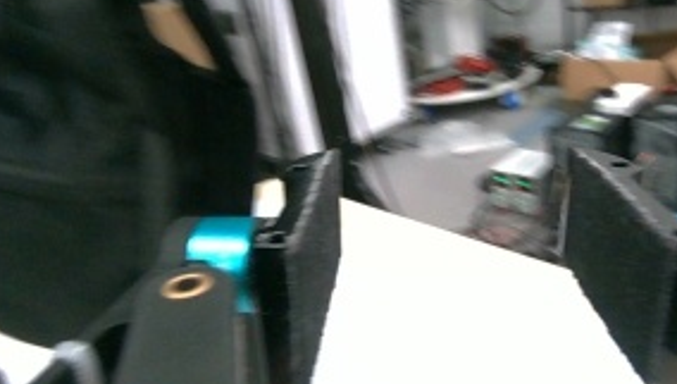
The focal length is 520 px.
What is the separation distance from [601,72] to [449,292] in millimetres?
2316

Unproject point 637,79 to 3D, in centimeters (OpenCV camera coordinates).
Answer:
(137.5, -51.5, 221.5)

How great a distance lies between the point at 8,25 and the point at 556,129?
153.7cm

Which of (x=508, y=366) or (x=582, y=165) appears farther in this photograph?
(x=508, y=366)

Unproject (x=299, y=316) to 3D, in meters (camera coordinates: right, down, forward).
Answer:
(-0.005, 0.017, 0.075)

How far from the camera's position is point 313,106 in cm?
154.0

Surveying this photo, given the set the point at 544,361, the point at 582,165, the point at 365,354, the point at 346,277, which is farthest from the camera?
the point at 346,277

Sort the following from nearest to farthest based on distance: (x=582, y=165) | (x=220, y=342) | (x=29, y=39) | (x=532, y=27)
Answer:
(x=220, y=342), (x=582, y=165), (x=29, y=39), (x=532, y=27)

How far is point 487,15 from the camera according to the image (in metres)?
3.390

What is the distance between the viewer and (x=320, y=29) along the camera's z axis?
4.748ft

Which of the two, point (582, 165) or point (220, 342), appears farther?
point (582, 165)

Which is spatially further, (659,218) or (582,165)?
(582,165)

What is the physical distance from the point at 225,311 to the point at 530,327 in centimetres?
36.3

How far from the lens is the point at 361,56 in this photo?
260.4 centimetres

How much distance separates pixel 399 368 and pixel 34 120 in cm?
27.8

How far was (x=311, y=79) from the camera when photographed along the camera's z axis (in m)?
1.505

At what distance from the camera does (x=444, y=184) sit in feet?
7.159

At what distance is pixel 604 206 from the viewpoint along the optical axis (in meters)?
0.092

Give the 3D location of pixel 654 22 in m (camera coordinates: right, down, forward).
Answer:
(1.724, -0.925, 2.603)

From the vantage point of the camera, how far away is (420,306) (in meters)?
0.433

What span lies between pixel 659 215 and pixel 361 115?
104.07 inches

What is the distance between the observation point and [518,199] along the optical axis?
1810 millimetres

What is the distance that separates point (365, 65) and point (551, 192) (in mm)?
1319
